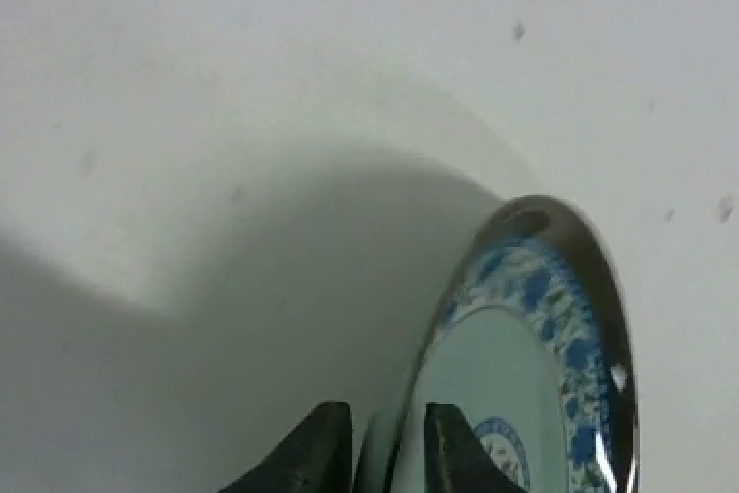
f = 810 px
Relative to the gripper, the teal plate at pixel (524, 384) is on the right.
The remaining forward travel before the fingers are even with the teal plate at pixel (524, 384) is 3.1 cm.
